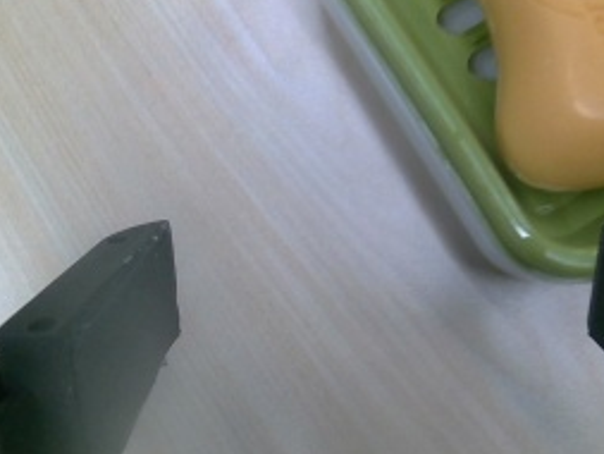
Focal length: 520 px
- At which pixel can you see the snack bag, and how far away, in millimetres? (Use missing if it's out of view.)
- missing
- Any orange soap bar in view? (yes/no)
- yes
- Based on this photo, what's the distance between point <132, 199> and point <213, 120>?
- 36 millimeters
